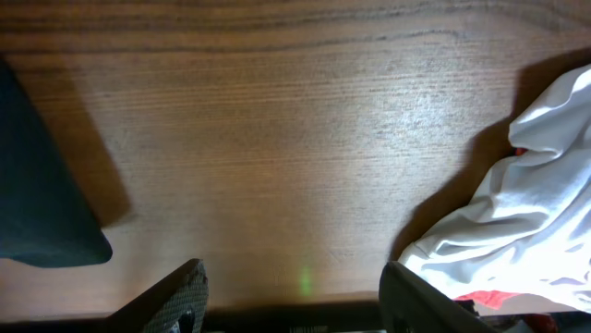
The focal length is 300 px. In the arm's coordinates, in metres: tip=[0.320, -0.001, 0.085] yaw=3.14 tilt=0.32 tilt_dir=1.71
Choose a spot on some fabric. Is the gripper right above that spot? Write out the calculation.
Fabric: pixel (52, 237)
Going straight down, the gripper lands at: (285, 110)
Error right in the picture ≈ -0.150 m
Error up in the picture ≈ -0.070 m
Picture right, in the arm's axes = (cos(yaw), sin(yaw)) = (cos(3.14), sin(3.14)) = (-1.000, 0.002)
Picture up, in the arm's axes = (-sin(yaw), cos(yaw)) = (-0.002, -1.000)
Move = error right × picture right + error up × picture up = -0.150 × (-1.000, 0.002) + (-0.070) × (-0.002, -1.000) = (0.150, 0.070) m
Target = tip + move = (0.320, -0.001) + (0.150, 0.070) = (0.470, 0.069) m
Length of the move = √(0.150² + 0.070²) = 0.166 m
Lined up (within 0.02 m)? 0.166 ≥ 0.02, so no
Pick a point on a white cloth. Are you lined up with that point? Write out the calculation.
White cloth: pixel (508, 245)
Going straight down, the gripper lands at: (285, 110)
Error right in the picture ≈ 0.144 m
Error up in the picture ≈ -0.083 m
Picture right, in the arm's axes = (cos(yaw), sin(yaw)) = (cos(3.14), sin(3.14)) = (-1.000, 0.002)
Picture up, in the arm's axes = (-sin(yaw), cos(yaw)) = (-0.002, -1.000)
Move = error right × picture right + error up × picture up = 0.144 × (-1.000, 0.002) + (-0.083) × (-0.002, -1.000) = (-0.144, 0.083) m
Target = tip + move = (0.320, -0.001) + (-0.144, 0.083) = (0.176, 0.082) m
Length of the move = √((-0.144)² + 0.083²) = 0.166 m
Lined up (within 0.02 m)? 0.166 ≥ 0.02, so no
